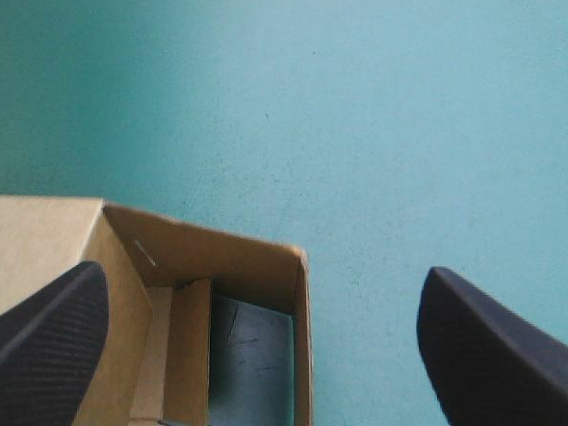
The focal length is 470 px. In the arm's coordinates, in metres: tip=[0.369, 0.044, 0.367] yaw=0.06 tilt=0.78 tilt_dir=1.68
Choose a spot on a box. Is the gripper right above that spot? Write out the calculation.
Box: at (165, 264)
Where the gripper would land: (274, 358)
Error right in the image ≈ -0.080 m
Error up in the image ≈ 0.059 m
Image right, in the arm's axes = (cos(yaw), sin(yaw)) = (cos(0.06), sin(0.06)) = (0.998, 0.060)
Image up, in the arm's axes = (-sin(yaw), cos(yaw)) = (-0.060, 0.998)
Move = error right × image right + error up × image up = -0.080 × (0.998, 0.060) + 0.059 × (-0.060, 0.998) = (-0.083, 0.054) m
New position = tip + move = (0.369, 0.044) + (-0.083, 0.054) = (0.286, 0.098) m
Length of the move = √((-0.083)² + 0.054²) = 0.099 m
Lined up (within 0.02 m)? 0.099 ≥ 0.02, so no
